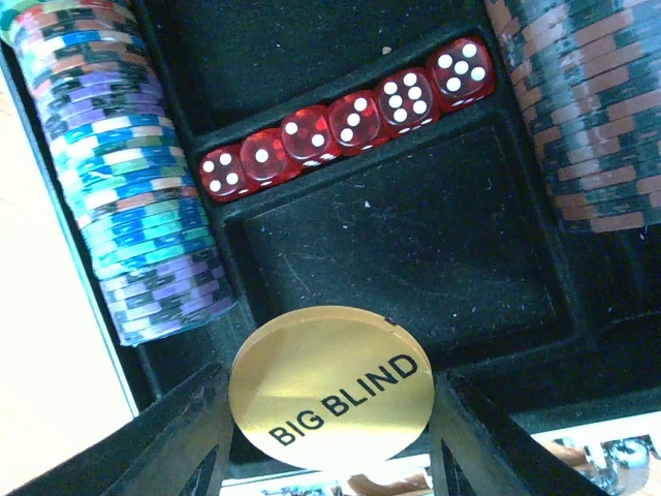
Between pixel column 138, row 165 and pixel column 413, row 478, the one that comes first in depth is pixel column 138, row 165.
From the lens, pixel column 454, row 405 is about 7.7 centimetres away.
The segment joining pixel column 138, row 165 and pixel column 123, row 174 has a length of 0.5 centimetres.
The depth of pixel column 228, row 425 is 9.2 centimetres.
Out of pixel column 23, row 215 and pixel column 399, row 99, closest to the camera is pixel column 399, row 99.
